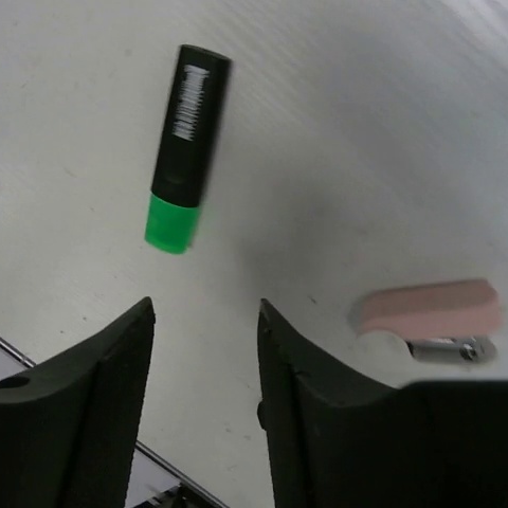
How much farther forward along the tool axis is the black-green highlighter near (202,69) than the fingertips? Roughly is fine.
4 inches from the fingertips.
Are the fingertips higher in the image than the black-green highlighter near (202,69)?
Nope.
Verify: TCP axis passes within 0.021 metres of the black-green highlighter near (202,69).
Nope
